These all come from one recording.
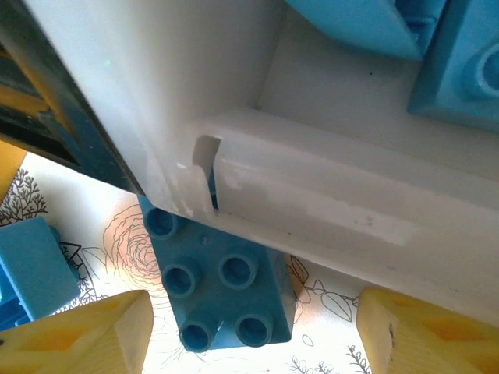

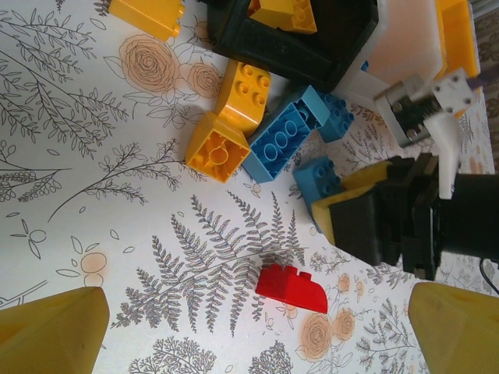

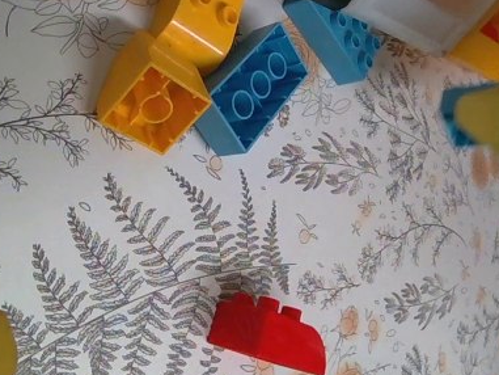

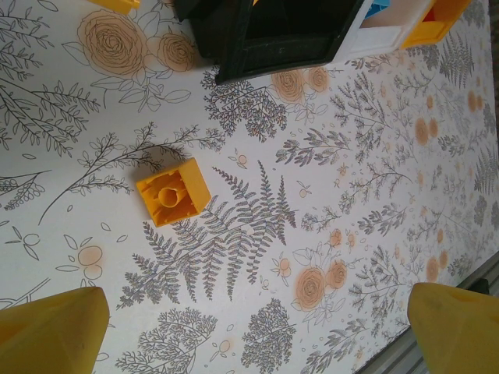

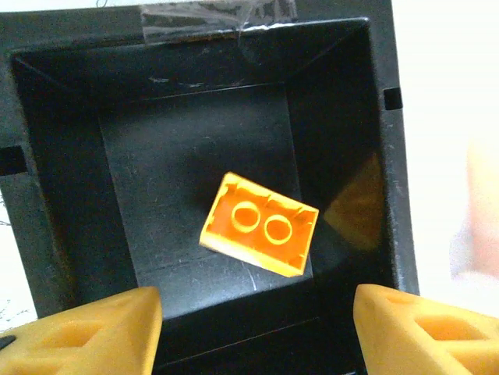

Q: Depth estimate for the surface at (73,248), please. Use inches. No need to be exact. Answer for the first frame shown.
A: about 4 inches
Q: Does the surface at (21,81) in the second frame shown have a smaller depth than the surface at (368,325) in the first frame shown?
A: no
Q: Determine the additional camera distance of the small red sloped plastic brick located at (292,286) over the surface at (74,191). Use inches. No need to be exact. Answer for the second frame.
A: about 2 inches
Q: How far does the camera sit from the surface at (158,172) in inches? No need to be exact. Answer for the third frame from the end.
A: about 9 inches
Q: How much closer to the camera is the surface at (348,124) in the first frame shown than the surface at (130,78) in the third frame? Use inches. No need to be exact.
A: 4 inches
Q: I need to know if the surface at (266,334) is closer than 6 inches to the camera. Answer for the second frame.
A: no
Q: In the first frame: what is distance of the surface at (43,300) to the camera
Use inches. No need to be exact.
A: about 4 inches
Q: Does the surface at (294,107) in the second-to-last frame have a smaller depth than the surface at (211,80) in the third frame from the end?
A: no
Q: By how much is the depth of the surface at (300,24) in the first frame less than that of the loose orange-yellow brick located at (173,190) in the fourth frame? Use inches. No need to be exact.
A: 4 inches
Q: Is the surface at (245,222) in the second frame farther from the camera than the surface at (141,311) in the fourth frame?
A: yes
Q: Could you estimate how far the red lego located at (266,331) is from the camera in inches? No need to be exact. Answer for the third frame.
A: about 9 inches
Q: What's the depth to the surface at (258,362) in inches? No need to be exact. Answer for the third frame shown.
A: about 10 inches
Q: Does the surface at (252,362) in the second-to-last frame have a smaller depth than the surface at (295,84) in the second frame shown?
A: yes
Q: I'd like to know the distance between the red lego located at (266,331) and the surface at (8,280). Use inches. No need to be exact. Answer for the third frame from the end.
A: about 4 inches
